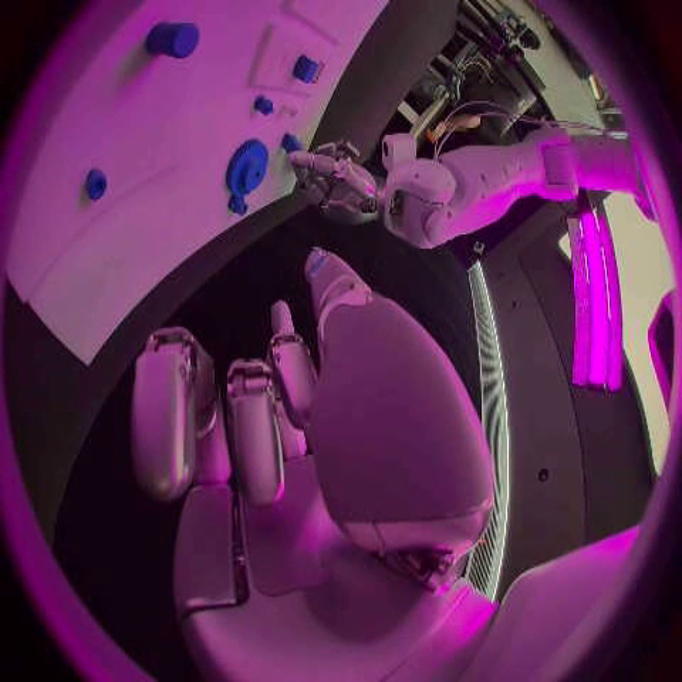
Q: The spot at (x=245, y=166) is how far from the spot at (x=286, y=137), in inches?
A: 3.2
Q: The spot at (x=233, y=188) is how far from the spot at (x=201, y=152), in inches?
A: 2.5
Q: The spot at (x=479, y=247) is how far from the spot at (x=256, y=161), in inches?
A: 99.0
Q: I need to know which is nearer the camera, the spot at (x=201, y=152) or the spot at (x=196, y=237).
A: spot at (x=201, y=152)
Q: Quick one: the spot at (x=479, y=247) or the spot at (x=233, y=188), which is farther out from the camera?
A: spot at (x=479, y=247)
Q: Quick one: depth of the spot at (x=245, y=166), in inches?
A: 6.6
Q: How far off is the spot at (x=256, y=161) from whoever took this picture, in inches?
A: 6.8
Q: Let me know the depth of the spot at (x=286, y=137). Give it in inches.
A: 7.9
